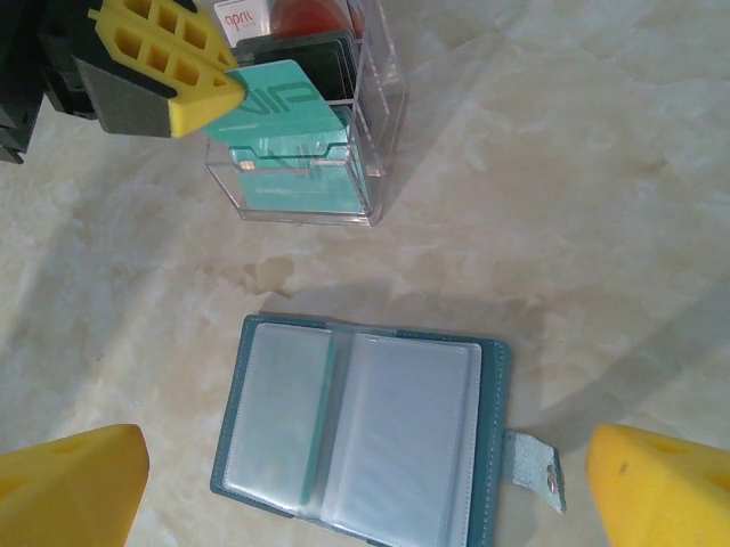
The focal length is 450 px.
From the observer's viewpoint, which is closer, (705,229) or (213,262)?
(705,229)

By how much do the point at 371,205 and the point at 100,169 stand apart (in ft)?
0.936

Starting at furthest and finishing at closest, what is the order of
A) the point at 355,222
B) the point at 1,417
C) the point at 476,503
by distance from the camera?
the point at 1,417 → the point at 355,222 → the point at 476,503

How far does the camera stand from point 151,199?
0.361 meters

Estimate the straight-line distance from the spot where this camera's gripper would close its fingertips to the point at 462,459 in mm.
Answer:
126

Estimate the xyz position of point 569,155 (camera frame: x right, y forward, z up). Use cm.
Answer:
(10.6, 23.1, 6.4)

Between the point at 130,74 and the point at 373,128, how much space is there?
0.130 meters

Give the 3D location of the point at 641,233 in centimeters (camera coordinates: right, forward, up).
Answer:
(12.8, 20.7, 2.1)

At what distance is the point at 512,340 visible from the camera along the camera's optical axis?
0.216 metres

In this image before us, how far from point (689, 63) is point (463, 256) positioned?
145 millimetres

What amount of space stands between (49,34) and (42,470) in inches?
6.48

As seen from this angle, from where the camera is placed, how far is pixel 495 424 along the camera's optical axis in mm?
202

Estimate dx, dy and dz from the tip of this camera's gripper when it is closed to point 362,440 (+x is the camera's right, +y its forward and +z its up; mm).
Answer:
(-2, 130, -46)

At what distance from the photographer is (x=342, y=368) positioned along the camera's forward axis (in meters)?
0.239

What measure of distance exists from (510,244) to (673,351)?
0.085 metres

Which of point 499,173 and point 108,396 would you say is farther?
point 108,396

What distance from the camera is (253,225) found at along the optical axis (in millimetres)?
307

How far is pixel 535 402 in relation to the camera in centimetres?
20.5

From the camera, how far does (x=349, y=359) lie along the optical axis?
239 mm

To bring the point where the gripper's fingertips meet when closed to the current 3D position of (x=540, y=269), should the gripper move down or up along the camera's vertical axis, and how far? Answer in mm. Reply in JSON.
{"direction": "up", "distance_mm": 40}

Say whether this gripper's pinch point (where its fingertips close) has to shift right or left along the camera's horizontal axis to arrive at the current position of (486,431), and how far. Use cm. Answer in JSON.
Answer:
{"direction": "right", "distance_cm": 5.4}

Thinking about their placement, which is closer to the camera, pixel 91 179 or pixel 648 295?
pixel 648 295

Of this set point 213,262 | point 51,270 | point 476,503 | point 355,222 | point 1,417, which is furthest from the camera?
point 51,270

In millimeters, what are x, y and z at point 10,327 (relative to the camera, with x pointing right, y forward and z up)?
(-312, 391, -44)

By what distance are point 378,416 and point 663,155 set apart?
187 millimetres

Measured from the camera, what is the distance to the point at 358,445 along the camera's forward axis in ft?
0.732

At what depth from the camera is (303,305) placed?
272 millimetres
